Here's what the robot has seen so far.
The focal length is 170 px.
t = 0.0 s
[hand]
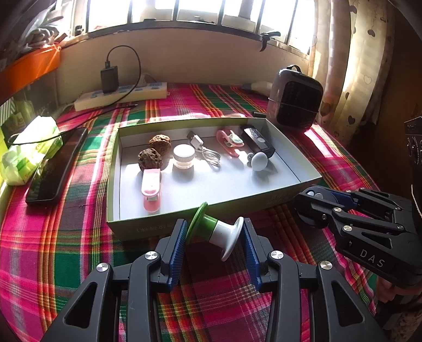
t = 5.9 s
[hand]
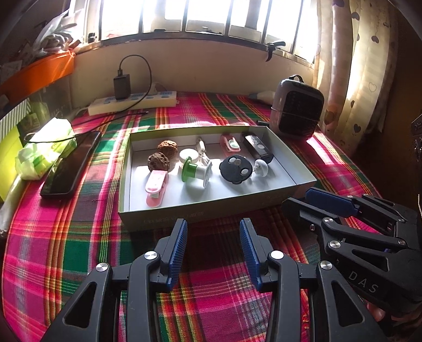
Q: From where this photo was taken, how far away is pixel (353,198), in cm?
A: 11.2
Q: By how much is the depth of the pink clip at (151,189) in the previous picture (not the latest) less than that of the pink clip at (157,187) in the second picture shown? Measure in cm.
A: 2.3
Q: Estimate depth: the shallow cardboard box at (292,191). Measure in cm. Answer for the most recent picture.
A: 19.3
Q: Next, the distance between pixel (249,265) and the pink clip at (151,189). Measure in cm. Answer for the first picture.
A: 10.9
